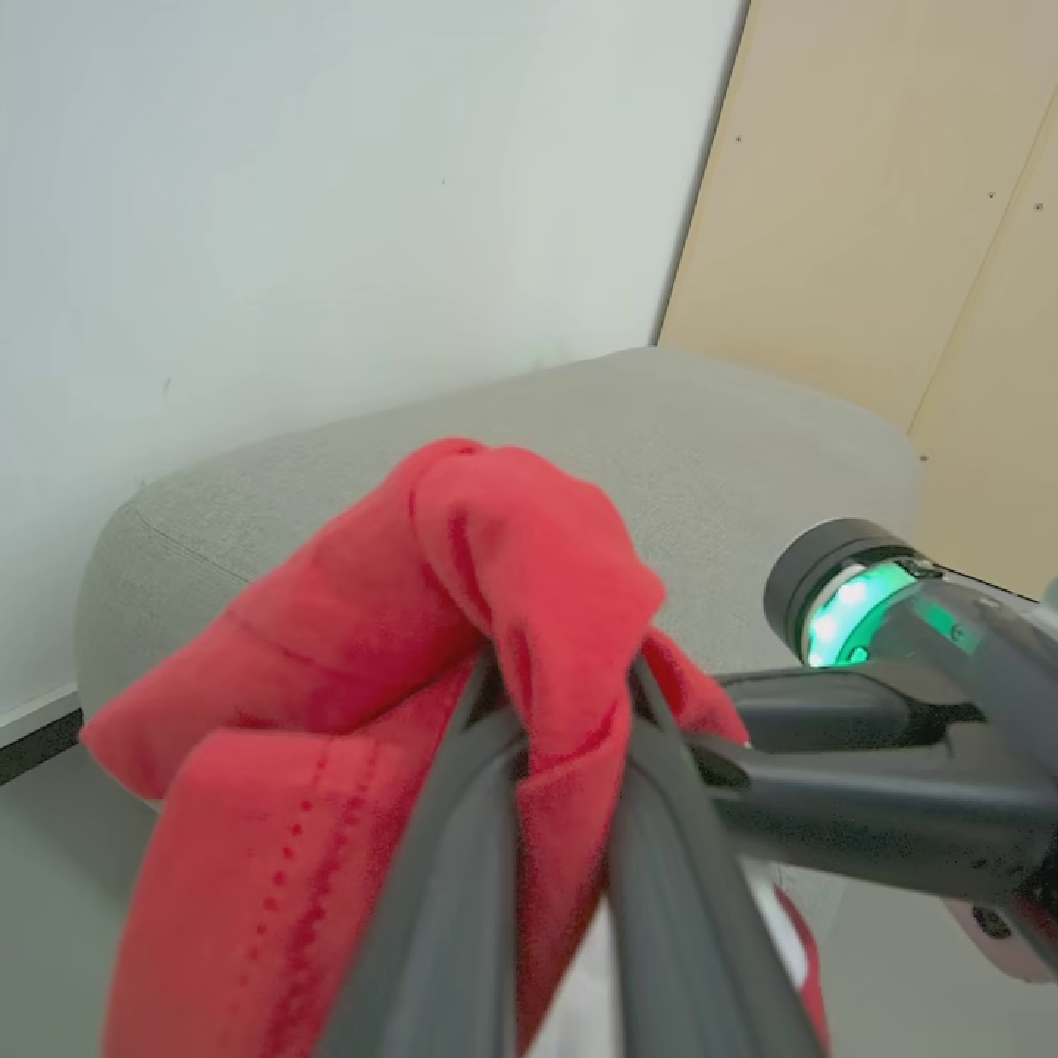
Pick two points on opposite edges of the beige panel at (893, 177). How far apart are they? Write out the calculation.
Physical size ≈ 55.5 cm
Edges: (721, 114), (1001, 217)
Apparent size = sqrt((1001 - 721)^2 + (217 - 114)^2) = 298 px
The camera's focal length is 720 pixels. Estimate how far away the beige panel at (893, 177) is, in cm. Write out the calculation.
Depth = focal length * physical size / apparent size = 720 * 55.5 / 298 = 134.1 cm
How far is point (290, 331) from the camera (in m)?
0.770
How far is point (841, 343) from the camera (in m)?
1.440
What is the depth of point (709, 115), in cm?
151.5
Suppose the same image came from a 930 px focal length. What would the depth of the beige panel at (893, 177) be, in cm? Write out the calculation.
Depth = focal length * physical size / apparent size = 930 * 55.5 / 298 = 173.2 cm
